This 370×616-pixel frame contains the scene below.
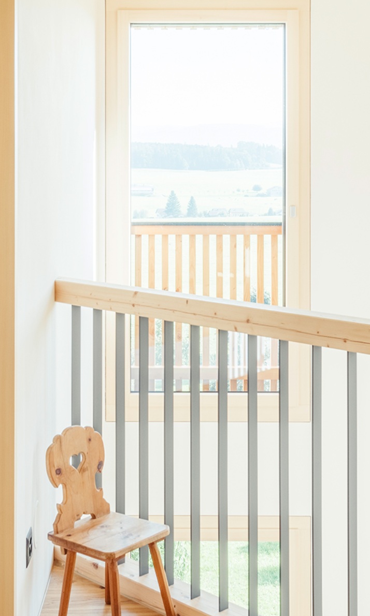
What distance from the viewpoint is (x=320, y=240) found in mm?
4597

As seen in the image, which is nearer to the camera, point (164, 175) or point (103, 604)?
point (103, 604)

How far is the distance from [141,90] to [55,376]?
6.73 feet

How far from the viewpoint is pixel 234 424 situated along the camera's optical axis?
15.1 feet

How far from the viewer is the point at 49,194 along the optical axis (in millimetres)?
2921

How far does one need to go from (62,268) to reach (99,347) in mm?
374

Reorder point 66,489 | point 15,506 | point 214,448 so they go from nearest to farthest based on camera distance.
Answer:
1. point 15,506
2. point 66,489
3. point 214,448

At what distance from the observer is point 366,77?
15.2 ft

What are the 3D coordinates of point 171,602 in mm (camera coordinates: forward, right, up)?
(2689, -41, -922)

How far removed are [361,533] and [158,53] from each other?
266cm

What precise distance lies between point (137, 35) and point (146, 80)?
227 mm

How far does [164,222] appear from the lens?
4.65 m

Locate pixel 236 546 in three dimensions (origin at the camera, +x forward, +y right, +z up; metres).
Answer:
(4.67, 0.28, -1.29)

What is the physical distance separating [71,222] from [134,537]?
143cm

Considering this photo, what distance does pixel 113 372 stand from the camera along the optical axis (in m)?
4.61

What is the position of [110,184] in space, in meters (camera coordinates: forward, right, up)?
(4.60, -0.39, 0.64)

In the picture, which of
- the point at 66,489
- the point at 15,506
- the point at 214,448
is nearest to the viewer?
the point at 15,506

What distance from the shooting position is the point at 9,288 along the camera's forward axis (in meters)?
2.27

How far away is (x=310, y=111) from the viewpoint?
4.59m

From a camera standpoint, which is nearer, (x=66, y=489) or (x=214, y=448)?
(x=66, y=489)

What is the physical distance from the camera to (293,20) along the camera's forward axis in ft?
15.1

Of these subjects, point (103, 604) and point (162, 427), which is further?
point (162, 427)

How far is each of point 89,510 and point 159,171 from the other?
2.34 metres
